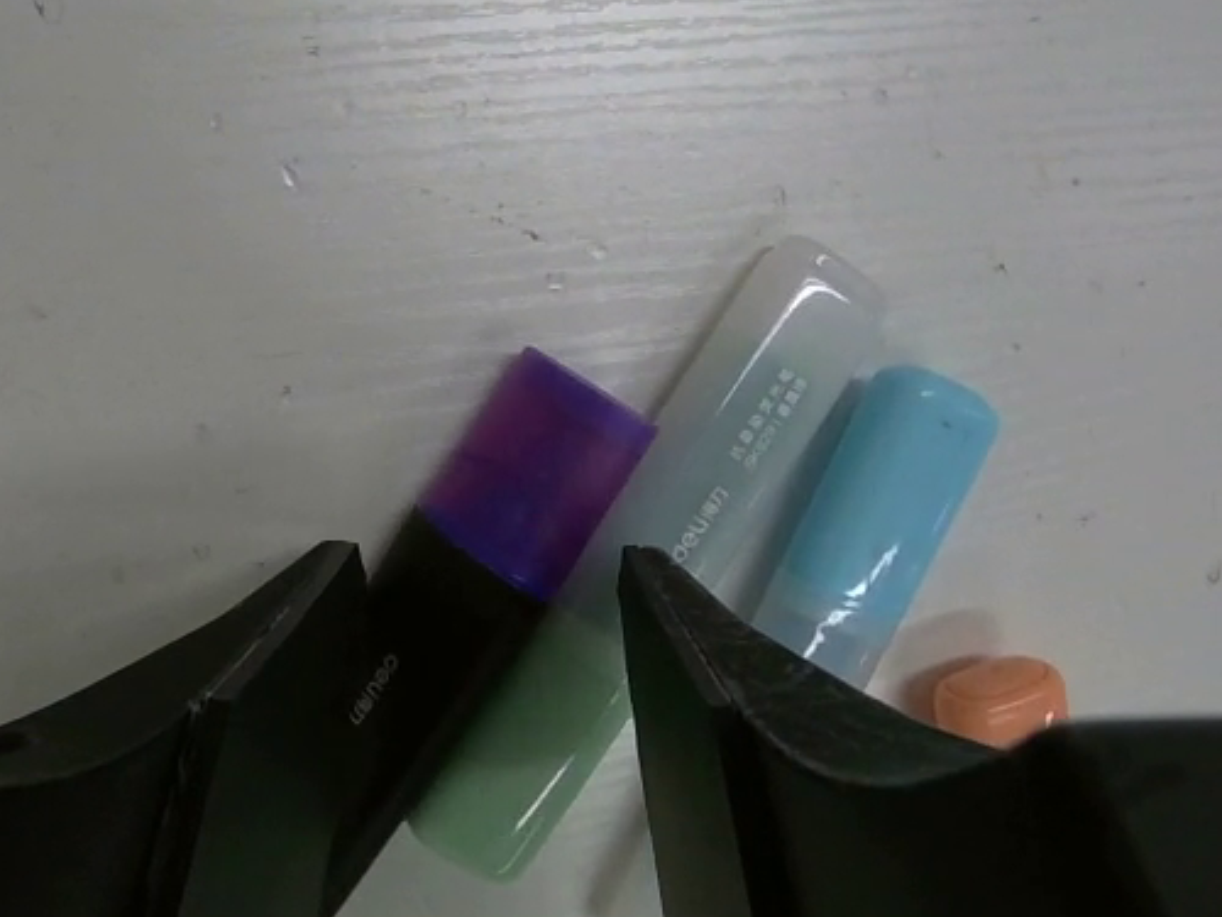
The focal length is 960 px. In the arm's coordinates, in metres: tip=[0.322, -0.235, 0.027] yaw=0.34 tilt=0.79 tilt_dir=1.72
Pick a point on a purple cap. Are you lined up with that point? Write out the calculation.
Purple cap: at (553, 446)
Going straight down, the gripper lands at: (487, 562)
Gap right in the image ~ 0.011 m
Gap up in the image ~ 0.018 m
Image right, in the arm's axes = (cos(yaw), sin(yaw)) = (cos(0.34), sin(0.34)) = (0.943, 0.333)
Image up, in the arm's axes = (-sin(yaw), cos(yaw)) = (-0.333, 0.943)
Move = gap right * image right + gap up * image up = 0.011 * (0.943, 0.333) + 0.018 * (-0.333, 0.943) = (0.004, 0.021) m
Goal = tip + move = (0.322, -0.235) + (0.004, 0.021) = (0.326, -0.214) m
Length of the move = sqrt(0.004**2 + 0.021**2) = 0.021 m
Lined up (within 0.02 m)? 0.021 >= 0.02, so no
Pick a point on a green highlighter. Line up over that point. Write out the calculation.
Green highlighter: at (705, 500)
Going straight down, the gripper lands at: (487, 562)
Gap right in the image ~ 0.040 m
Gap up in the image ~ 0.007 m
Image right, in the arm's axes = (cos(yaw), sin(yaw)) = (cos(0.34), sin(0.34)) = (0.943, 0.333)
Image up, in the arm's axes = (-sin(yaw), cos(yaw)) = (-0.333, 0.943)
Move = gap right * image right + gap up * image up = 0.040 * (0.943, 0.333) + 0.007 * (-0.333, 0.943) = (0.035, 0.020) m
Goal = tip + move = (0.322, -0.235) + (0.035, 0.020) = (0.357, -0.215) m
Length of the move = sqrt(0.035**2 + 0.020**2) = 0.040 m
Lined up before the move (within 0.02 m)? 0.040 >= 0.02, so no
